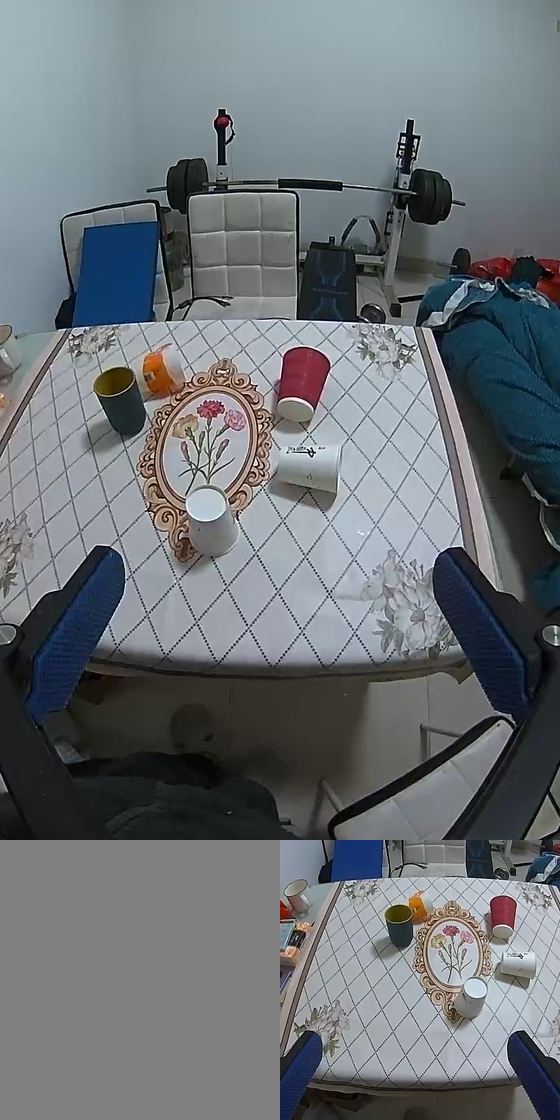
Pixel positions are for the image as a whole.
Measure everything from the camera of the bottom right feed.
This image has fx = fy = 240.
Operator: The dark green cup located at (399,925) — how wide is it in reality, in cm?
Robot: 6.8 centimetres
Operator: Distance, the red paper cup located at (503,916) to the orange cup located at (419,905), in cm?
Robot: 24.6 centimetres
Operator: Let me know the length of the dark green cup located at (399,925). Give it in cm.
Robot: 12.6 centimetres
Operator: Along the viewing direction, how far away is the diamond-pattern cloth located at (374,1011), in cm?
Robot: 56.0 centimetres
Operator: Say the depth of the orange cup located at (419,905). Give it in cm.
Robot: 66.8 centimetres
